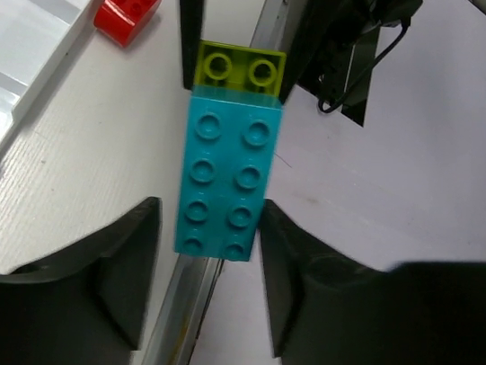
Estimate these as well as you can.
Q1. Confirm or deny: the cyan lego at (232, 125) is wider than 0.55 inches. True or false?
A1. true

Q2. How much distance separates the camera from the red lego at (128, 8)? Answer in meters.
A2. 0.301 meters

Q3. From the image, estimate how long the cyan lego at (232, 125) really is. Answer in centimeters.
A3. 6.4 centimeters

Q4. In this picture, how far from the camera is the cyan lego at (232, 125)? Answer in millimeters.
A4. 120 millimeters

